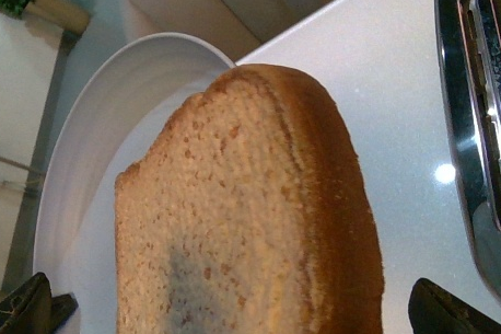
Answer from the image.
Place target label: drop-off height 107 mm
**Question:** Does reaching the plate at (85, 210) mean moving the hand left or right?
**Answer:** Going by the photo, left.

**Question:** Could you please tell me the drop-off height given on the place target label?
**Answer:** The drop-off height given is 107 mm.

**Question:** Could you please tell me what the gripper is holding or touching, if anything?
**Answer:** Nothing that can be seen

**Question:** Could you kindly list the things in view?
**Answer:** Slice of bread, white plate, white surface, shiny metallic object, dark gripper fingers

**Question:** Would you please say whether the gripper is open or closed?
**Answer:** Open

